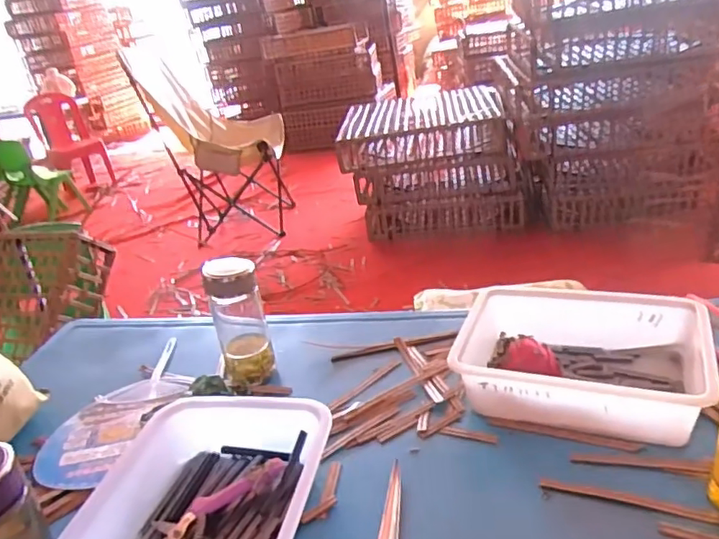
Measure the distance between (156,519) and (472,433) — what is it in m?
0.337

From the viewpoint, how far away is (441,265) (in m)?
1.988

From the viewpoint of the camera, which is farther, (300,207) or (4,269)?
(300,207)

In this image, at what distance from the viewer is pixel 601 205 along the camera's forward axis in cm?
207.0

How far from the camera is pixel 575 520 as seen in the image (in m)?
0.530

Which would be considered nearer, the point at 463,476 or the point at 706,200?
the point at 463,476

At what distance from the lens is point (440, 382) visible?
2.339 feet

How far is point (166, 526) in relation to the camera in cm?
55.3

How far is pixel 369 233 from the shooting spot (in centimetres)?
214.4

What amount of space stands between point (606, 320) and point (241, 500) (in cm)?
48.2

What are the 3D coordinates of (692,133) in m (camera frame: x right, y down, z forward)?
(1.090, -0.447, 1.901)

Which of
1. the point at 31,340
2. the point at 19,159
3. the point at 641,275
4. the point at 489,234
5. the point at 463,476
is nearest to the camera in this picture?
the point at 463,476

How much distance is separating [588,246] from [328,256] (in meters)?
0.883

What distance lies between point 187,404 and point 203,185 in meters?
1.812

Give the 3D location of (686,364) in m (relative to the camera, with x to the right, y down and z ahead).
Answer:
(0.382, 0.111, 0.678)

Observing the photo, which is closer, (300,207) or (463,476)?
(463,476)

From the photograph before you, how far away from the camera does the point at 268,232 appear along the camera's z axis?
7.395ft

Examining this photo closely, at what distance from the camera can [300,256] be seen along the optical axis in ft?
6.867

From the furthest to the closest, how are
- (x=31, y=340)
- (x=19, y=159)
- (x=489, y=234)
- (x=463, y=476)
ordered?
(x=19, y=159), (x=489, y=234), (x=31, y=340), (x=463, y=476)

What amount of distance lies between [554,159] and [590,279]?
17.57 inches

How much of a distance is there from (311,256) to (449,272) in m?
0.506

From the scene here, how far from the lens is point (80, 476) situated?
24.59 inches

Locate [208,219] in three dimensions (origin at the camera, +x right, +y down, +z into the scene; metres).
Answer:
(-0.607, -0.202, 2.316)
